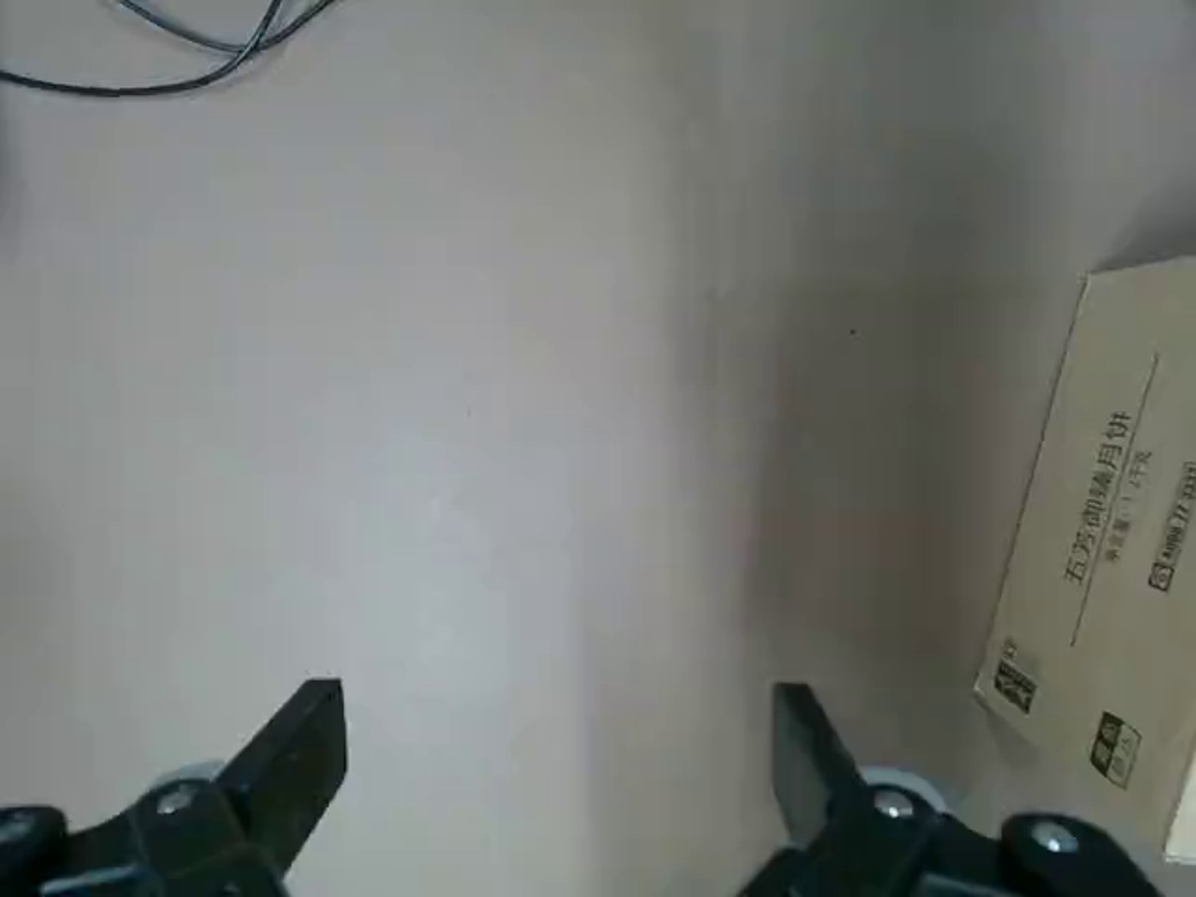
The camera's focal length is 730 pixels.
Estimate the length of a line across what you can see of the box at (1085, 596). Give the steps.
Physical span ≈ 35.8 cm
Endpoints: (1085, 284), (1085, 787)
Span in the image = 787 − 284 = 503 px
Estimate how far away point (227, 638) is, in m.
0.58
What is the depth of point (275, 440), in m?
0.56
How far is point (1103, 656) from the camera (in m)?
0.45
